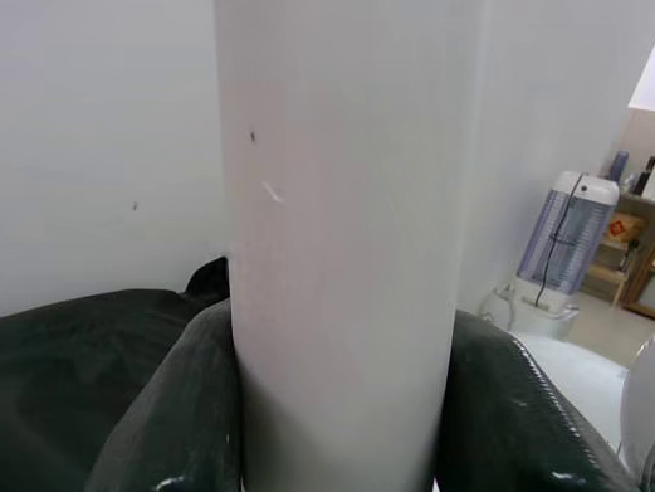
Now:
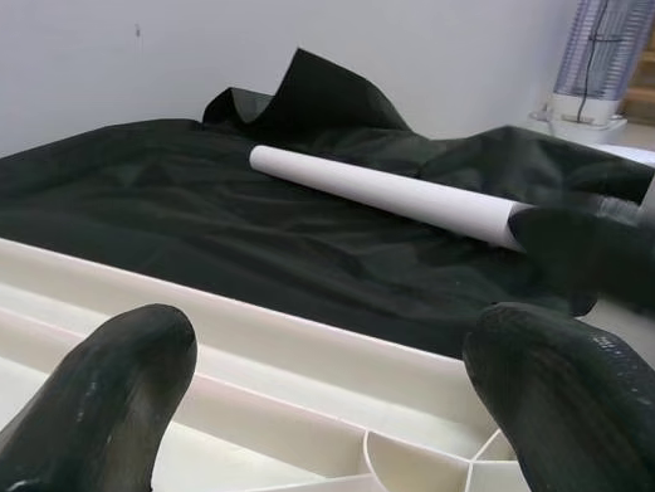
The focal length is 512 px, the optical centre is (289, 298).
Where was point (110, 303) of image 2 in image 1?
out of view
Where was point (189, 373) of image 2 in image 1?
on the gripper
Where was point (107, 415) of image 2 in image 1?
on the gripper
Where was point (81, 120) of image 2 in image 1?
[55, 286]
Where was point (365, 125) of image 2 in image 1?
hidden
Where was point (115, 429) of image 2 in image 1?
on the gripper
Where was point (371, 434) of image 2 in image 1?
out of view
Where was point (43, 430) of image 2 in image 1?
on the gripper
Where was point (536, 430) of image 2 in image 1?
on the gripper
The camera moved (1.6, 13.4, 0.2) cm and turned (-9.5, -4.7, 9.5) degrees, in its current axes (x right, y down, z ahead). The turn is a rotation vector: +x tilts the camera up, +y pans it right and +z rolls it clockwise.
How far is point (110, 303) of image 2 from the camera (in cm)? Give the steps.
Match in image 1: out of view, so can't triangulate
Depth by eye ≈ 26.6 cm
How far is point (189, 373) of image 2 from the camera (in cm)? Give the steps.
Match in image 1: it moves with the camera, so can't triangulate
Depth by eye ≈ 9.8 cm
